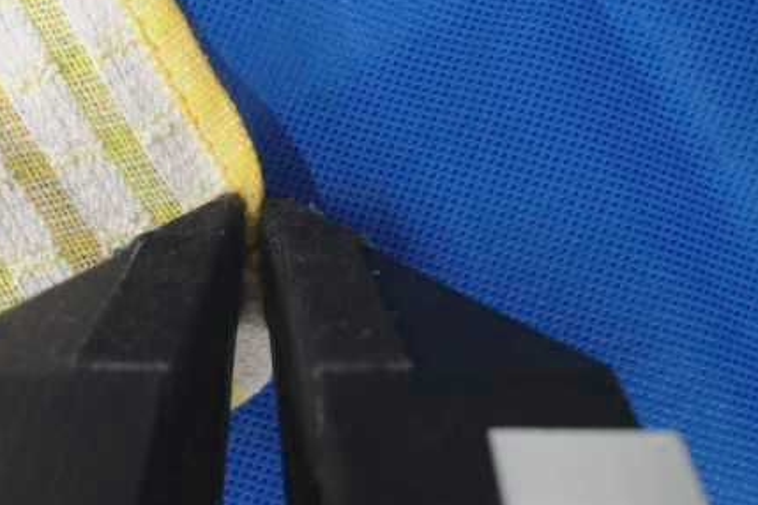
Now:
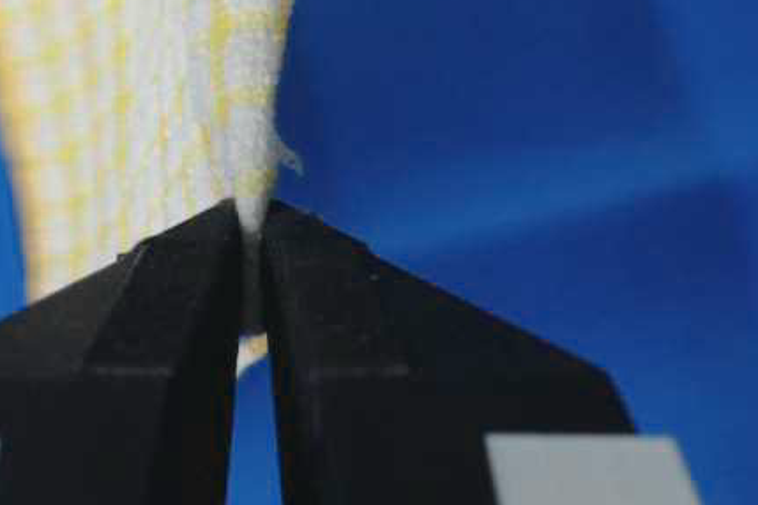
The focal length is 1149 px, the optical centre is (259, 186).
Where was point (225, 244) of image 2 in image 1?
on the gripper
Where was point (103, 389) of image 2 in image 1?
on the gripper
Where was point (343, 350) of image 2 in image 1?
on the gripper
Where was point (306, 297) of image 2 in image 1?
on the gripper
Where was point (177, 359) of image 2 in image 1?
on the gripper
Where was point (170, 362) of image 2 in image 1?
on the gripper
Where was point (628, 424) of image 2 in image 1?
on the gripper
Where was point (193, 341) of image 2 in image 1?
on the gripper
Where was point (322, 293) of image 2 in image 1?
on the gripper
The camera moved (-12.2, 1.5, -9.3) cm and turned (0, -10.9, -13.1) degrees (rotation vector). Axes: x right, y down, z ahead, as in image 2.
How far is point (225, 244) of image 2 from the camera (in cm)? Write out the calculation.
In image 1: it moves with the camera, so can't triangulate
Depth by eye ≈ 12.8 cm
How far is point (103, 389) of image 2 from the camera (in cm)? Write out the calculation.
In image 1: it moves with the camera, so can't triangulate
Depth by eye ≈ 8.5 cm
